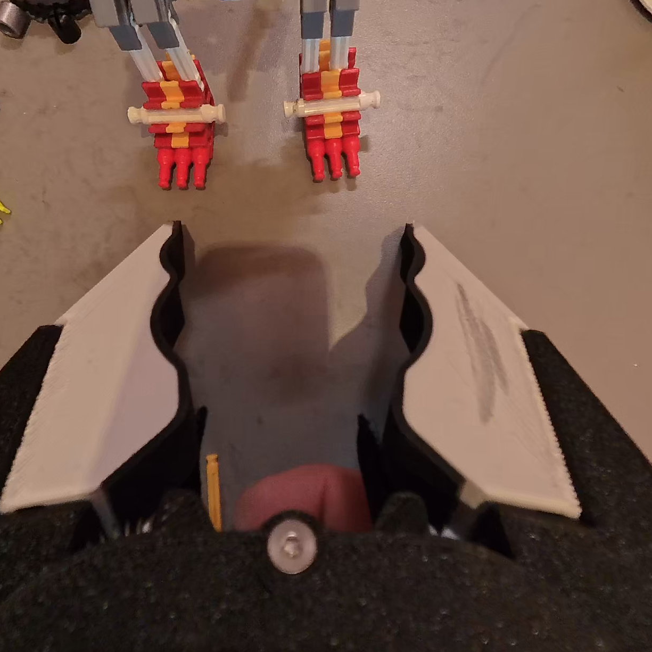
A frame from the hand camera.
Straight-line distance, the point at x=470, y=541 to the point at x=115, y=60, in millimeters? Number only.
192
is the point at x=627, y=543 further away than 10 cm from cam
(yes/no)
no
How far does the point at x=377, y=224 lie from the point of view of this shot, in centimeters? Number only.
15
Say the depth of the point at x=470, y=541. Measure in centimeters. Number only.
7
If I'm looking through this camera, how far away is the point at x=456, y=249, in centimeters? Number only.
15
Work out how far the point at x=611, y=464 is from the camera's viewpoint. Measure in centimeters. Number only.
7
